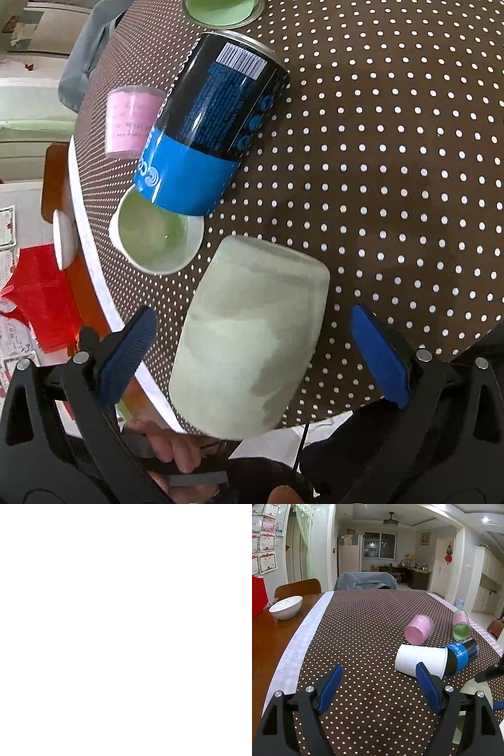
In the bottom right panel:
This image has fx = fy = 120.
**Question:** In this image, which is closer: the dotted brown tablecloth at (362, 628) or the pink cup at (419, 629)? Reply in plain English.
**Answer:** The pink cup is closer.

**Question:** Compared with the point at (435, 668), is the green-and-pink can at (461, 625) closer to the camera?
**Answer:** No

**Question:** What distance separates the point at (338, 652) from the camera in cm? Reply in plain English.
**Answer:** Maybe 26.2 centimeters.

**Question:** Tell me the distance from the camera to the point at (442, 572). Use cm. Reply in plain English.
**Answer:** The camera is 323.7 centimeters from the point at (442, 572).

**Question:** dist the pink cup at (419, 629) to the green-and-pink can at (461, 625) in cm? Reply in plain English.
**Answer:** 16.1 centimeters or so.

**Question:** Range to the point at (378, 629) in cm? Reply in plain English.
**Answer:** Roughly 34.7 centimeters from the viewpoint.

